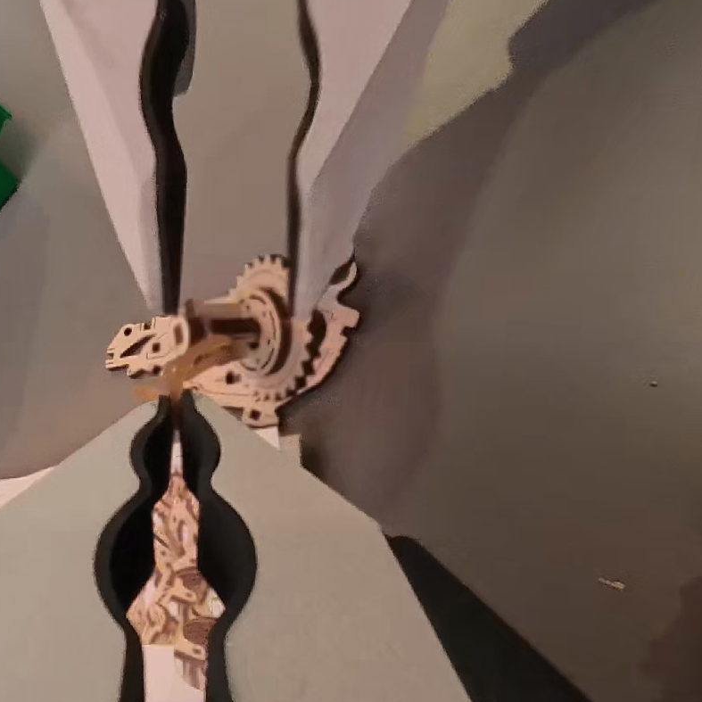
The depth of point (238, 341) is 152 mm.
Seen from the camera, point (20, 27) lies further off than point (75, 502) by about 275 mm.
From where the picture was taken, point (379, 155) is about 130 mm away.
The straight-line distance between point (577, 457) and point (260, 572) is 138 mm.
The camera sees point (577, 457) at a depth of 206 mm.
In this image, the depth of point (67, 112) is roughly 331 mm.
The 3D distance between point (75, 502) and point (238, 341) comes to 65 mm.
